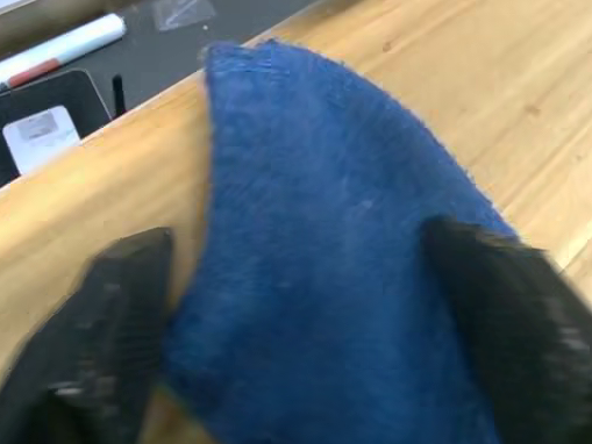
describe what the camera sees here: A blurry close-up of a blue cloth on a light wooden surface between two dark gripper fingers, with a marker and some other items on a dark area at the top left.
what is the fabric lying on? a light wooden surface
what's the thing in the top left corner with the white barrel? looks like a marker pen
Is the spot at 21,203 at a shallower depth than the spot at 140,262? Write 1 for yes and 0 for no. 0
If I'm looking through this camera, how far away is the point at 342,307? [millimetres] ~89 mm
